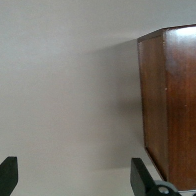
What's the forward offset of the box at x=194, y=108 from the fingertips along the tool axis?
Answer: 21.4 centimeters
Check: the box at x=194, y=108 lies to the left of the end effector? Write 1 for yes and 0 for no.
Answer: 0
